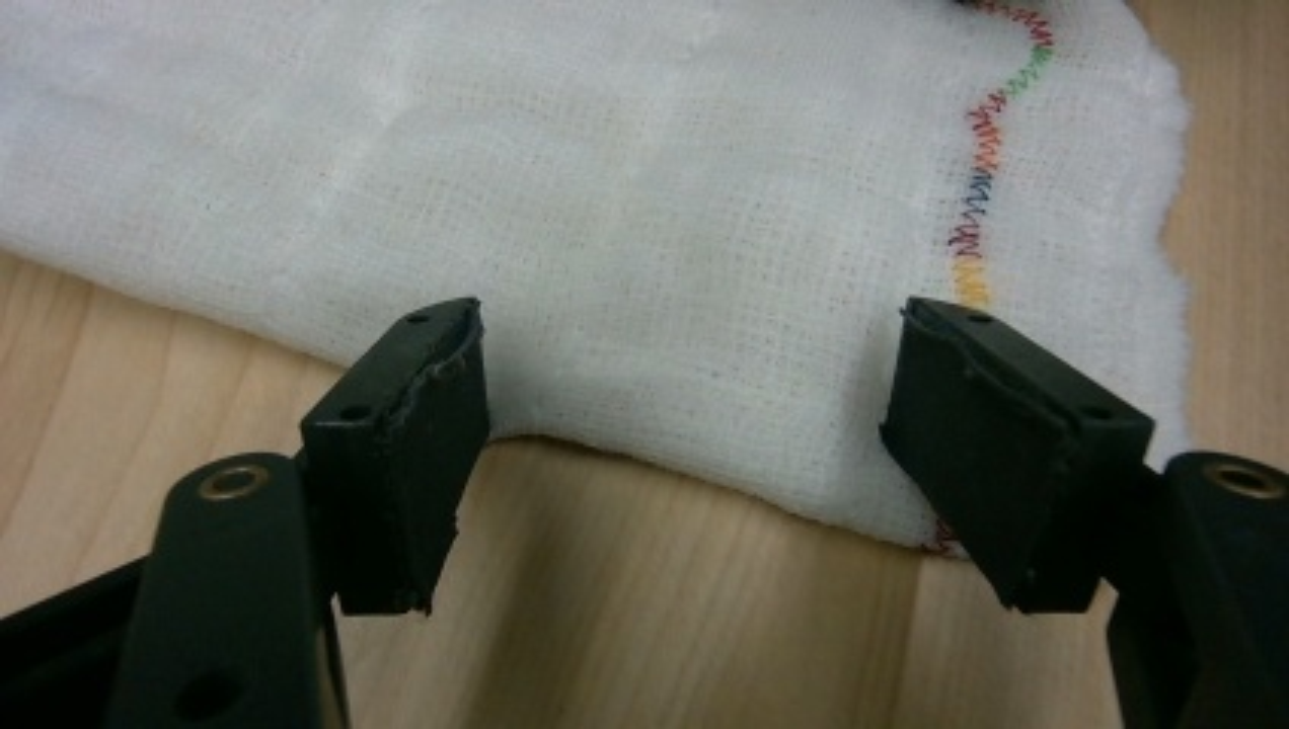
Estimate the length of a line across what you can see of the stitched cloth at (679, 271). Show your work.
Physical size ≈ 19.3 cm
Edge pixels: (74, 271), (1171, 271)
Size in pixels = 1171 - 74 = 1097 px
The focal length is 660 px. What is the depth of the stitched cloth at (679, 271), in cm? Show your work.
Depth = focal length × physical size / size in pixels = 660 × 19.3 / 1097 = 11.6 cm
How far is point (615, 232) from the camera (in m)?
0.12
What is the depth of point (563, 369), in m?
0.11
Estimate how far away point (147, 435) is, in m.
0.11
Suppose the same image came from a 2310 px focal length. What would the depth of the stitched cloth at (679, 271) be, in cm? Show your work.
Depth = focal length × physical size / size in pixels = 2310 × 19.3 / 1097 = 40.6 cm
